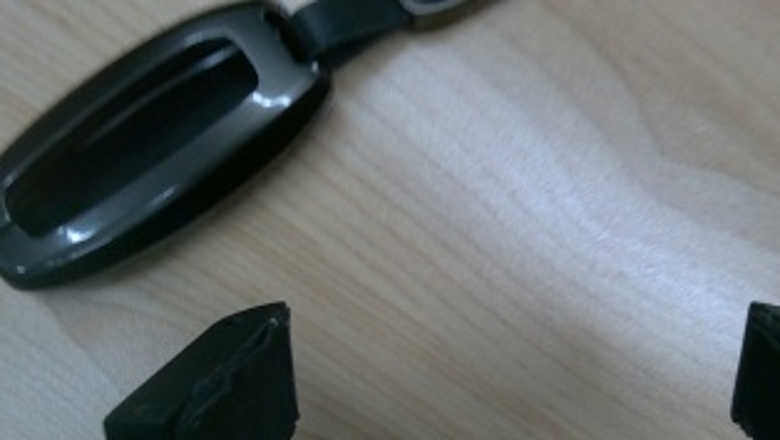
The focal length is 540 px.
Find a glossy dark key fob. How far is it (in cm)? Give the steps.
Location: (142, 147)
Edge pixels: (90, 78), (195, 217)
Span in the image = √((195 - 90)² + (217 - 78)²) = 174 px
Physical span ≈ 3.7 cm
Depth = focal length · physical span / span in the image = 540 · 3.7 / 174 = 11.5 cm
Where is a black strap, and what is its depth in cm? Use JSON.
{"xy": [334, 28], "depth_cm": 12.7}
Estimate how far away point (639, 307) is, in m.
0.140
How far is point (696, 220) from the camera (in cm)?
14.1
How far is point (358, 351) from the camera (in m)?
0.138
